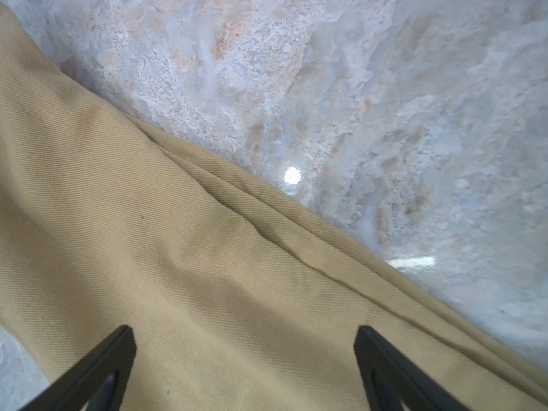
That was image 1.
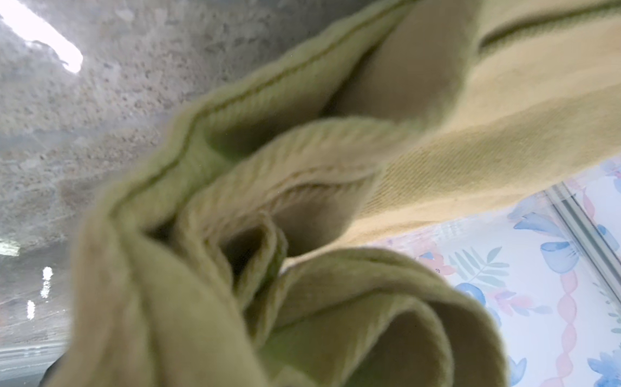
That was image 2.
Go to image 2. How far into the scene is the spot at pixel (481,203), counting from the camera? roughly 0.174 metres
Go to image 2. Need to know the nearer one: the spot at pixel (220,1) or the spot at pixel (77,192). the spot at pixel (220,1)
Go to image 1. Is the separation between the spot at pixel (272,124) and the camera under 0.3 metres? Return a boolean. true
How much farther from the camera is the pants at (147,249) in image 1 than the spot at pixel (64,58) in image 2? 0.079 metres
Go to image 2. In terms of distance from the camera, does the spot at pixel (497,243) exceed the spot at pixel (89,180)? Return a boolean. true
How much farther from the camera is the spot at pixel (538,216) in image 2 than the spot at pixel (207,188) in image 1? 0.728 metres
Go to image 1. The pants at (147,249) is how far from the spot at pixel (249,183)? roughly 0.082 metres
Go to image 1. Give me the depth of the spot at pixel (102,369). roughly 0.068 metres
